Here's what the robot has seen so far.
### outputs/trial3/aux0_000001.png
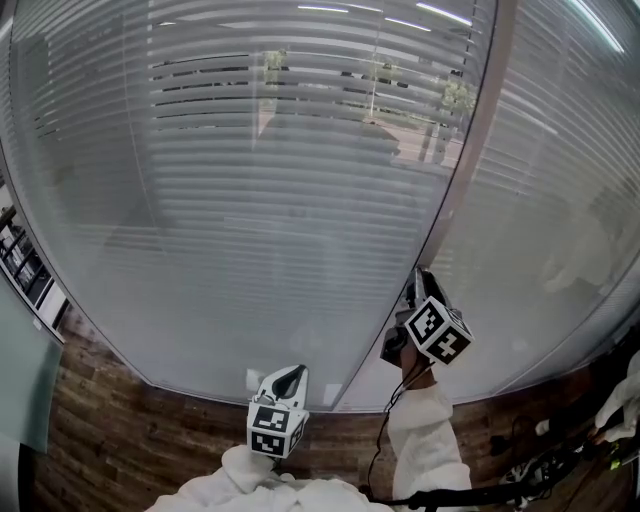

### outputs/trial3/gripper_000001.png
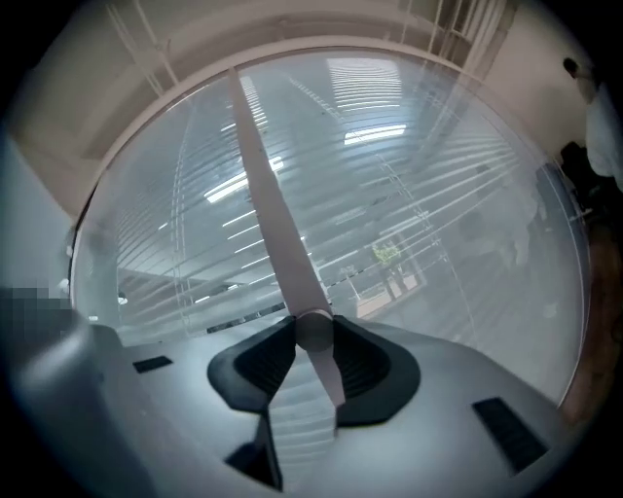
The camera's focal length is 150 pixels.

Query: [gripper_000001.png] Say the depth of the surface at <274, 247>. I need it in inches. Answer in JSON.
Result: {"estimate_in": 5.1}
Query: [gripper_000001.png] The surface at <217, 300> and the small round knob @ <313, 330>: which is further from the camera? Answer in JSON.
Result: {"estimate": "surface at <217, 300>"}
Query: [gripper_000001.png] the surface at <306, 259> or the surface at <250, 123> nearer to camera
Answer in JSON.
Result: {"estimate": "surface at <306, 259>"}
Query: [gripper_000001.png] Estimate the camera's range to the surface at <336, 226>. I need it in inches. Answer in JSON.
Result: {"estimate_in": 6.1}
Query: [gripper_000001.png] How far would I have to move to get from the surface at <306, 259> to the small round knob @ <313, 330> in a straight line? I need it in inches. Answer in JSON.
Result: {"estimate_in": 2.3}
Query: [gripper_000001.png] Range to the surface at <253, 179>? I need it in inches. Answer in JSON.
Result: {"estimate_in": 6.0}
